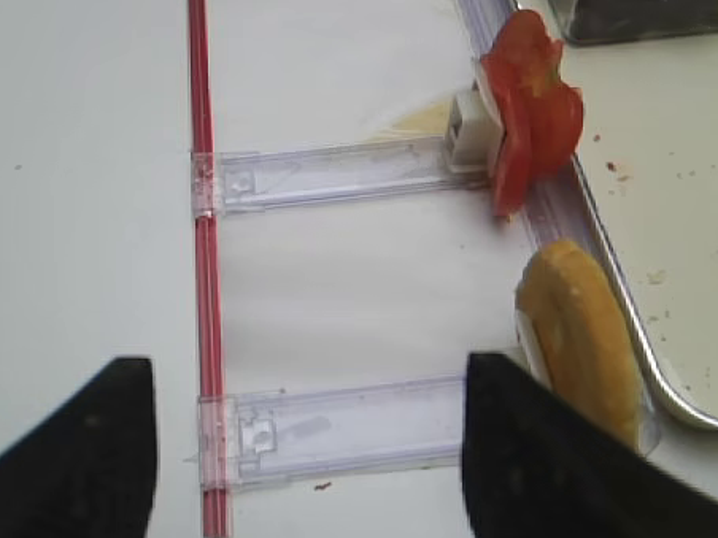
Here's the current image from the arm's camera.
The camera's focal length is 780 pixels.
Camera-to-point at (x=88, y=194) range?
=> 0.396 meters.
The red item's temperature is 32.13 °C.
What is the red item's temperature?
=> The red item's temperature is 32.13 °C.
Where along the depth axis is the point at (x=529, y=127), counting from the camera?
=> 0.361 meters.
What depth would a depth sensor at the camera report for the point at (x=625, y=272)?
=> 0.377 meters.
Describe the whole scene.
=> Two clear plastic strips lie across a white surface, running from a thin red line on the left to food-like items on the right. One item is red and glossy with a white block beside it, and the other is a rounded orange-brown piece. Metal-edged trays sit along the right side, and two dark, blurry gripper fingers show at the bottom.
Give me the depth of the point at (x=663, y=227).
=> 0.389 meters.
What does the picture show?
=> A close view of a white surface with clear plastic strips, a red item and an orange-brown item near metal-edged trays, with dark gripper fingers in front.
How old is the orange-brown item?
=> Can't tell from the photo.
